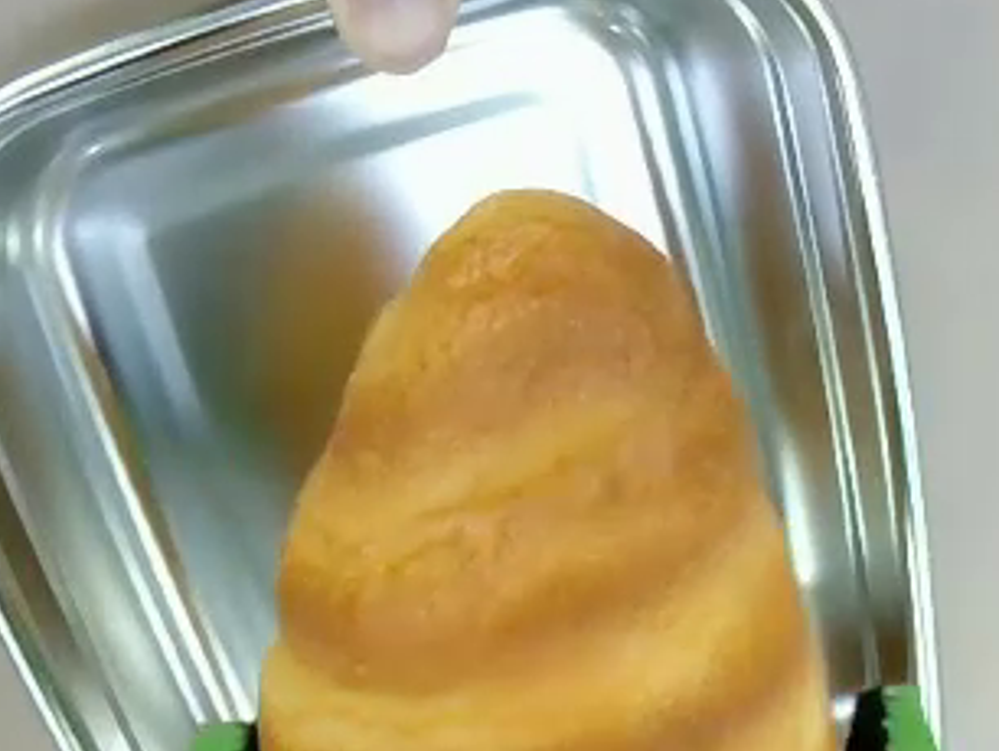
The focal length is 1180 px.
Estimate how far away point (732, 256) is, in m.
0.191
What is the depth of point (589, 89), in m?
0.186
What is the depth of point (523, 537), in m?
0.113
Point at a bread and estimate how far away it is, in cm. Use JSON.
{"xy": [537, 657], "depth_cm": 11.3}
